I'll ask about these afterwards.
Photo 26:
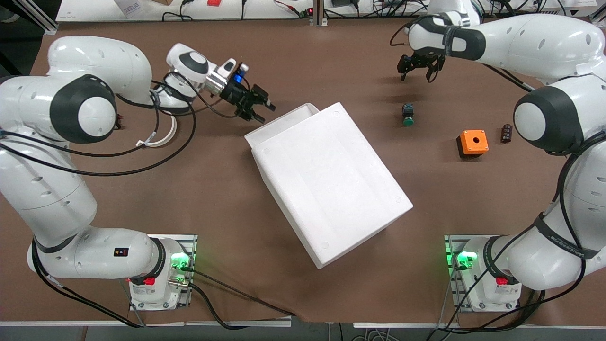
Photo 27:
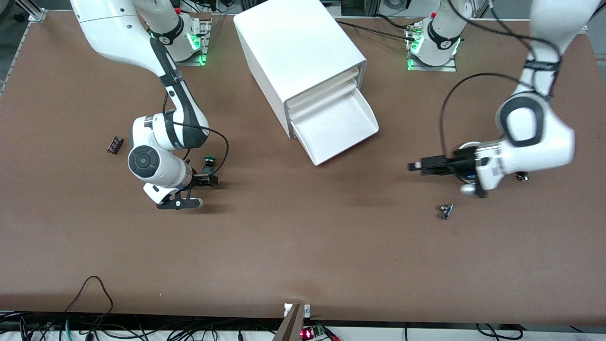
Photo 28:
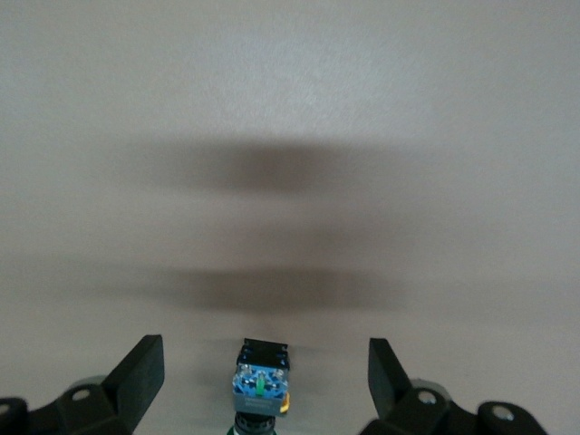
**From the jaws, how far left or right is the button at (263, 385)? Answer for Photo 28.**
8 mm left.

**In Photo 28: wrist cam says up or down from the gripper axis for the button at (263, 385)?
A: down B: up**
A

